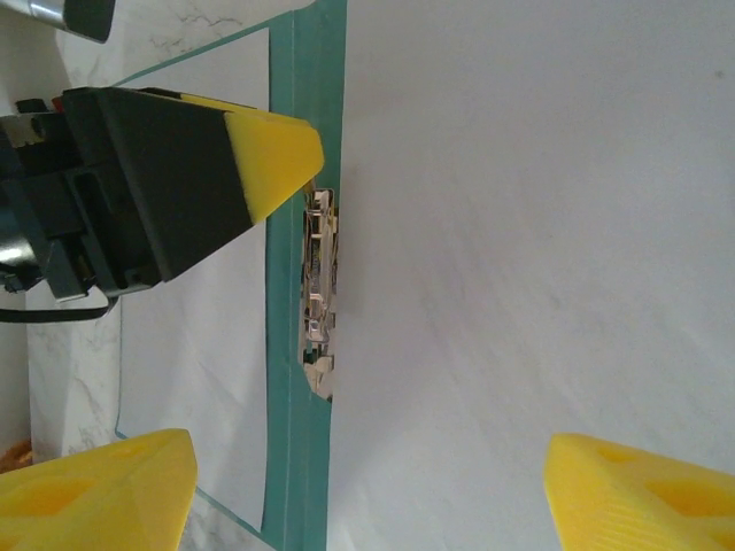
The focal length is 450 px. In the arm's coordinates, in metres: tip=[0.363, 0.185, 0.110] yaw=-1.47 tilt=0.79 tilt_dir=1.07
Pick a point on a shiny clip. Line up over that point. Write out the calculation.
Shiny clip: pixel (318, 299)
Where the gripper would land: (536, 375)
Offset right in the image ≈ -0.095 m
Offset up in the image ≈ 0.026 m
Image right, in the arm's axes = (cos(yaw), sin(yaw)) = (cos(-1.47), sin(-1.47)) = (0.101, -0.995)
Image up, in the arm's axes = (-sin(yaw), cos(yaw)) = (0.995, 0.101)
Move = offset right × image right + offset up × image up = -0.095 × (0.101, -0.995) + 0.026 × (0.995, 0.101) = (0.016, 0.097) m
New position = tip + move = (0.363, 0.185) + (0.016, 0.097) = (0.379, 0.282) m
Length of the move = √(0.016² + 0.097²) = 0.098 m
Lined up before moving (within 0.02 m)? 0.098 ≥ 0.02, so no
